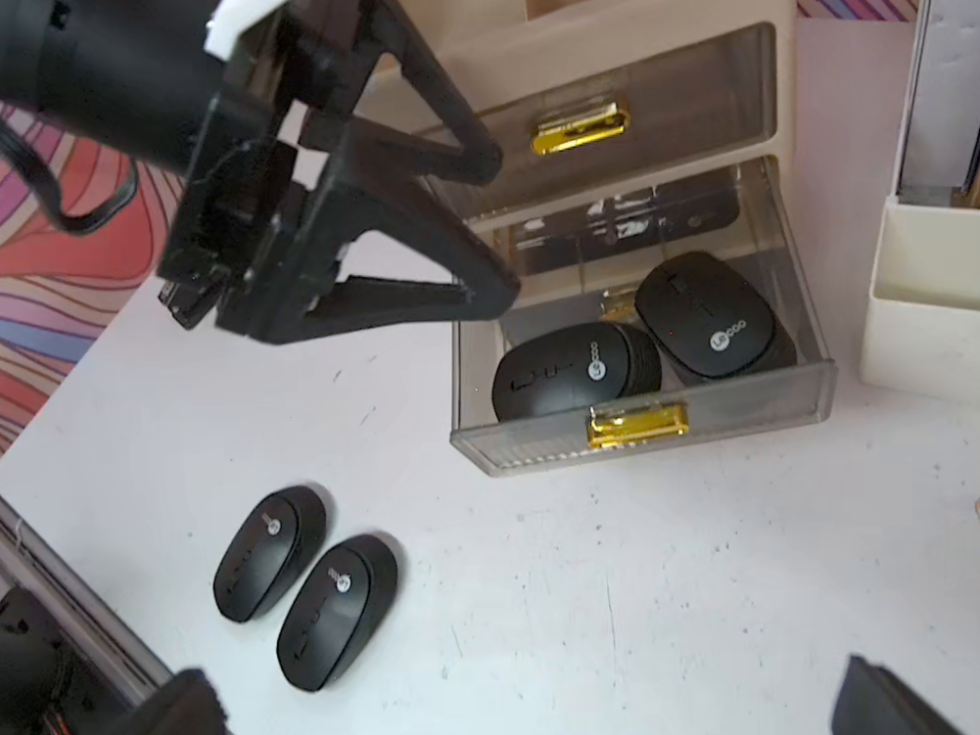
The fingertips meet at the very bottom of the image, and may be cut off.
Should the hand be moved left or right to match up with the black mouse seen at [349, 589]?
left
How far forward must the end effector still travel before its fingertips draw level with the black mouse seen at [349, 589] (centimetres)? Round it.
26 centimetres
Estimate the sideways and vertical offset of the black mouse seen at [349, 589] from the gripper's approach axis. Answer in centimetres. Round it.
left 13 centimetres, then down 26 centimetres
